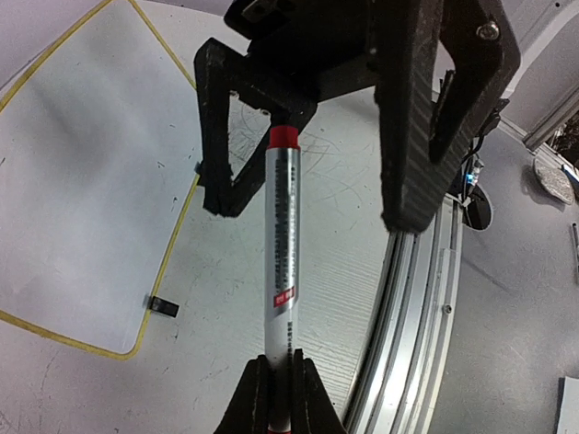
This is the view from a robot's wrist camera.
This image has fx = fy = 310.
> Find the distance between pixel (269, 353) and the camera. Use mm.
88 mm
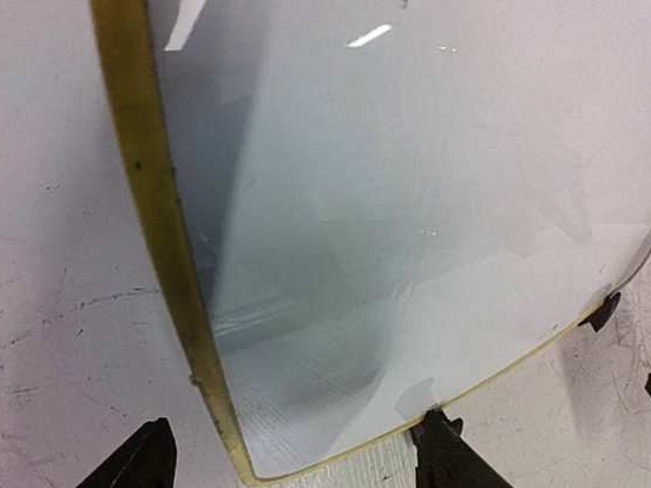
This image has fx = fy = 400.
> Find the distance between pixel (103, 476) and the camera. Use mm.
61 mm
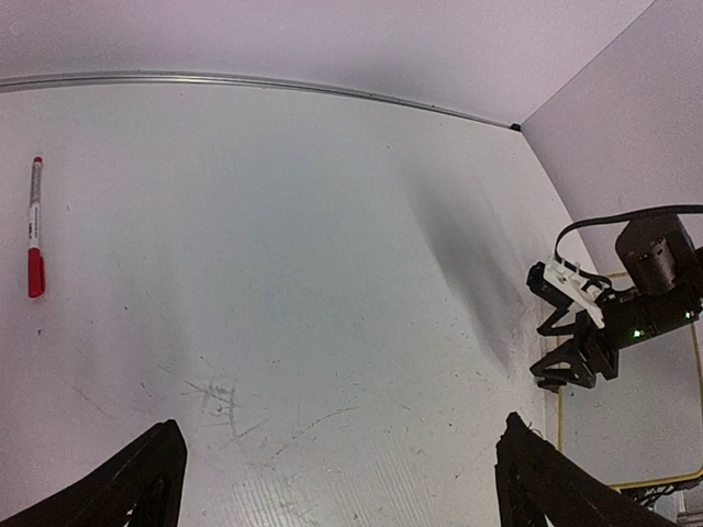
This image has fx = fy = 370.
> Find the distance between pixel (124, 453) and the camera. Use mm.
69 mm
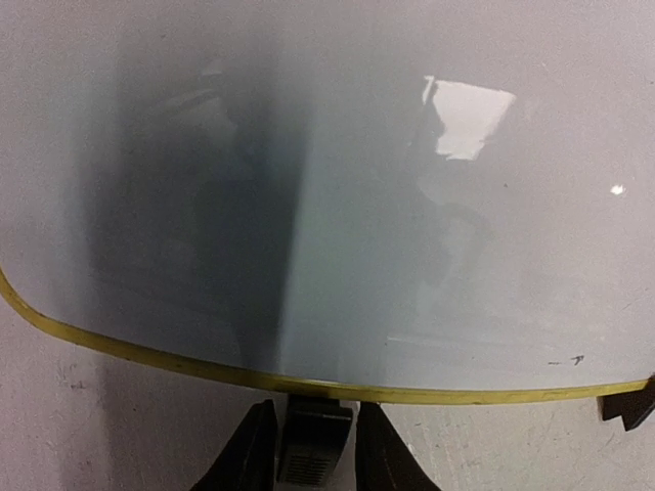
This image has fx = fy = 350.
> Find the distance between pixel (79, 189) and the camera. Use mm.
87 mm
